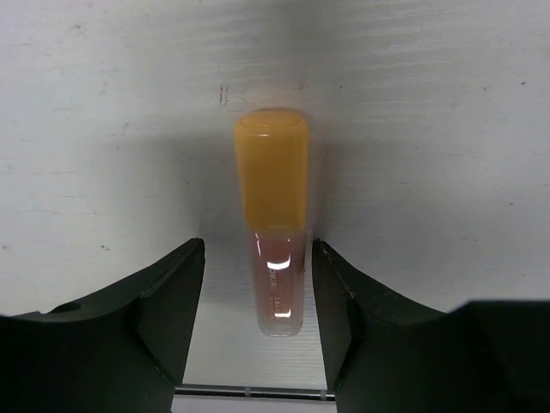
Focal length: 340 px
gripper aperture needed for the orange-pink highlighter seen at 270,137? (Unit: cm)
2.3 cm
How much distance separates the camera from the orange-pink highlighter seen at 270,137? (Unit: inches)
4.2 in
